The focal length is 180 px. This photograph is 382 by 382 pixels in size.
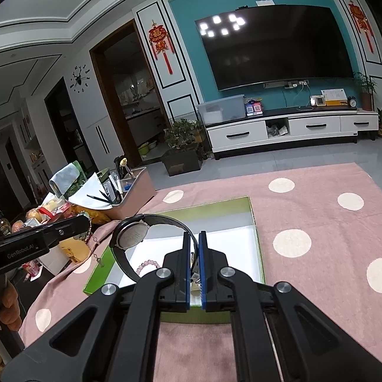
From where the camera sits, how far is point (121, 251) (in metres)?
0.134

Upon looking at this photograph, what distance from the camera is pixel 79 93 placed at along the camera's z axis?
7.379 feet

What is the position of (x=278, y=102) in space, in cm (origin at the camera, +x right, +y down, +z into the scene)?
(96.3, -98.4, 166.4)

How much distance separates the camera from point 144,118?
3.323m

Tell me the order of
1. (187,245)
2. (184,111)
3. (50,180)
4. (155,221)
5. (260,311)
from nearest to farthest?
(260,311), (187,245), (155,221), (50,180), (184,111)

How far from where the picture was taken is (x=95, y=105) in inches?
91.33

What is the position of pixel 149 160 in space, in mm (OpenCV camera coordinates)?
(-687, -503, 2865)

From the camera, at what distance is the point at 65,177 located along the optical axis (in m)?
0.583

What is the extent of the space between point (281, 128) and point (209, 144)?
0.838m

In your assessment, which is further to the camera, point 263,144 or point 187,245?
point 263,144

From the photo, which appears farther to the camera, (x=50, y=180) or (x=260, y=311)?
(x=50, y=180)

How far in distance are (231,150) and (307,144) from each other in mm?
826

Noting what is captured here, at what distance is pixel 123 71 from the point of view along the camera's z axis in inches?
131.56

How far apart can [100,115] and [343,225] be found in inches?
118.60

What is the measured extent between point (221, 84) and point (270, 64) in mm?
593

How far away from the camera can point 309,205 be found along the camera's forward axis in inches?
13.23

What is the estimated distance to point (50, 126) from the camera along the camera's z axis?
274.2 centimetres
